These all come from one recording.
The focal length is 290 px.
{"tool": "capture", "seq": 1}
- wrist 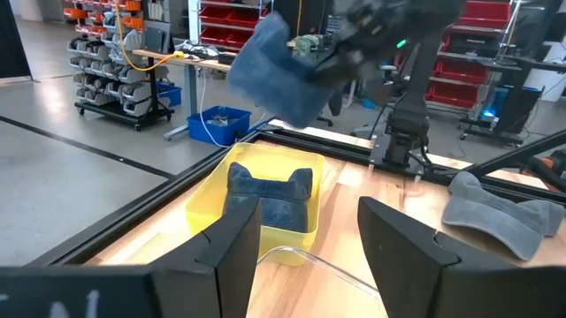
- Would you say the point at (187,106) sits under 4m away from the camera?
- Yes
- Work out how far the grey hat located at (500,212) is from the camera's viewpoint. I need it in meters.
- 0.48m
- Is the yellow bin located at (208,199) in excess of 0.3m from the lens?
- Yes
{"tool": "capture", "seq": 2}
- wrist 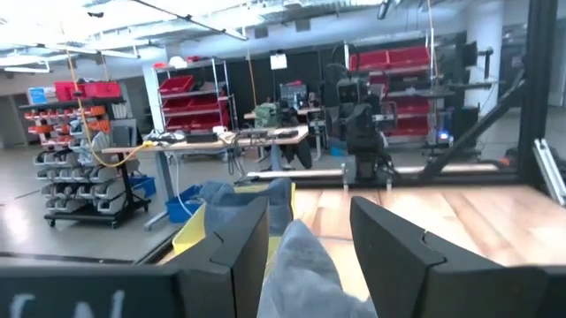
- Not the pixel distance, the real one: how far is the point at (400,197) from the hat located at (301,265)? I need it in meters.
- 0.50m
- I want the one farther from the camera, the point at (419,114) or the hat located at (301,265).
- The point at (419,114)
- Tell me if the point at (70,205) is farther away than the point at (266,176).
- Yes
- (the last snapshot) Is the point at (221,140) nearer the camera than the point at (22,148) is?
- Yes
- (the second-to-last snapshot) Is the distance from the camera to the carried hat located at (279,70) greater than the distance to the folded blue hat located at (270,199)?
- Yes
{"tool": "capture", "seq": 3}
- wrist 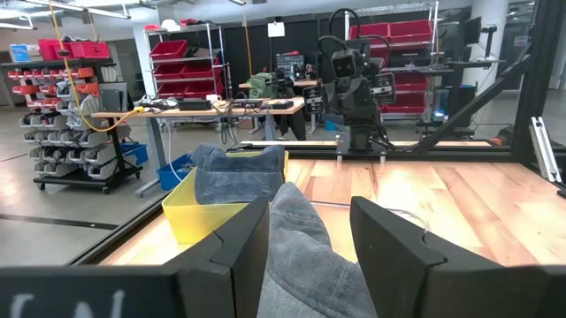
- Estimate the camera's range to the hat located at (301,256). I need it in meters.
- 0.20m
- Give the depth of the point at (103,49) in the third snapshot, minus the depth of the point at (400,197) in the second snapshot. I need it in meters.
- 1.96m
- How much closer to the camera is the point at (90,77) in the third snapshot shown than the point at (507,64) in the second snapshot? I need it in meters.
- 0.87m
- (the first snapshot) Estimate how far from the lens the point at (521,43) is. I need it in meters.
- 3.10m
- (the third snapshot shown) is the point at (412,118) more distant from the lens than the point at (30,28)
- No
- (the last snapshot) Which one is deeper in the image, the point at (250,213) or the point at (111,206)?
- The point at (111,206)
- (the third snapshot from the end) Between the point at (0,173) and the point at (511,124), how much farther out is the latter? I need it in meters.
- 1.27m
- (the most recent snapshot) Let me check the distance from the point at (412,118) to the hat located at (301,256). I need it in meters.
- 3.97m
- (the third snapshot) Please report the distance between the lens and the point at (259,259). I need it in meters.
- 0.09m
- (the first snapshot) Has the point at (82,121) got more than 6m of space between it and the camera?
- No
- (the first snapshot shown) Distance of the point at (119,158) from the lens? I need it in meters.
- 2.38m
